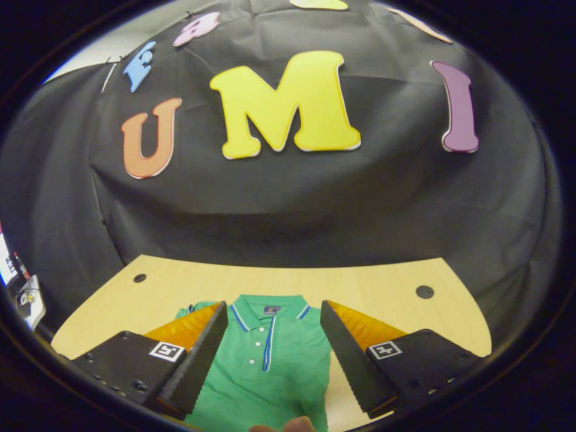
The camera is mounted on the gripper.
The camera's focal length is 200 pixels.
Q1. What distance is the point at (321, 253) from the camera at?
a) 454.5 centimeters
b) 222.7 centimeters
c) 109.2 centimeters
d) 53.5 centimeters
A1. d)

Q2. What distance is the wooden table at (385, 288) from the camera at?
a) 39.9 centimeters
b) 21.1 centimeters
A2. a)

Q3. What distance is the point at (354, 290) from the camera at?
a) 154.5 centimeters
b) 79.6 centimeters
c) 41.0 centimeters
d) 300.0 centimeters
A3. c)

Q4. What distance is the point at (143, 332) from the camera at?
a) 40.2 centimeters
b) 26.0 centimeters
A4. b)

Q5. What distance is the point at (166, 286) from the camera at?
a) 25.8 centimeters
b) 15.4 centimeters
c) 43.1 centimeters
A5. c)

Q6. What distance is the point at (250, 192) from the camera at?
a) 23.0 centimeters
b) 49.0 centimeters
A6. b)

